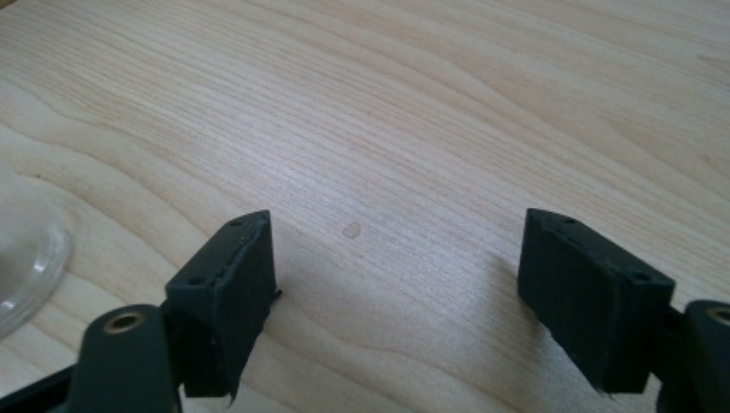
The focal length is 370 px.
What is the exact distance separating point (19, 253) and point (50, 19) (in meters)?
0.119

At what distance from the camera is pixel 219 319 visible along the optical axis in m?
0.062

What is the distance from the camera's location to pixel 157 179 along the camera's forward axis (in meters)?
0.122

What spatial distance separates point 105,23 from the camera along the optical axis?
16.4 cm

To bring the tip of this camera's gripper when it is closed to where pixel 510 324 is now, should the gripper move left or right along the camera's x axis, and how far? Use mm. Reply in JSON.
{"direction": "right", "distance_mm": 30}

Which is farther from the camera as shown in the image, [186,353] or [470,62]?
[470,62]

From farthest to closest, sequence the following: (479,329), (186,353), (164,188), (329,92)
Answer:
1. (329,92)
2. (164,188)
3. (479,329)
4. (186,353)

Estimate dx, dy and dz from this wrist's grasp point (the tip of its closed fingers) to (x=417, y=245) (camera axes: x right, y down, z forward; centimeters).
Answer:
(0.7, 0.3, -0.1)

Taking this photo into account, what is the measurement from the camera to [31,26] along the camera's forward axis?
0.162 m

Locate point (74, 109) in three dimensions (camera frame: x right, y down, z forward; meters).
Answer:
(-0.107, -0.037, 0.137)

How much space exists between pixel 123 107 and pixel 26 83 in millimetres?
43

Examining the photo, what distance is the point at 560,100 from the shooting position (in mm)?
142

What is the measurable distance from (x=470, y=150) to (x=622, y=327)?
3.08 inches

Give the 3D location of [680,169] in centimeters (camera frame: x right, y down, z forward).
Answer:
(10.8, -1.3, 12.6)

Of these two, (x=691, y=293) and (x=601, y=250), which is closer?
(x=601, y=250)

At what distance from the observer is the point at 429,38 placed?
0.160 m

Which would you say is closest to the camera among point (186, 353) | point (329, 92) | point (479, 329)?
point (186, 353)

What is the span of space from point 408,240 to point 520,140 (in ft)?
0.189

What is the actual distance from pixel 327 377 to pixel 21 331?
82 millimetres

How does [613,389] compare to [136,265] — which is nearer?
[613,389]

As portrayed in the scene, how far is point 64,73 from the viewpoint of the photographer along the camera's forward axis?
14.7 centimetres

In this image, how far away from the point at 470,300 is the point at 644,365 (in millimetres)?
43

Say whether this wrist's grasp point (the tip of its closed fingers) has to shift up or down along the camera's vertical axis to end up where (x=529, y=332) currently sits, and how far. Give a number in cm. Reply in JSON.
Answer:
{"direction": "down", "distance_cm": 2.5}

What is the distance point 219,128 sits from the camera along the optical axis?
0.437ft

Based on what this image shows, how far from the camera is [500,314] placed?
0.101 metres

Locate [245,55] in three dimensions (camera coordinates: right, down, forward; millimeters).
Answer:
(-49, -63, 153)

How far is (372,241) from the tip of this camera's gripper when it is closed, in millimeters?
7
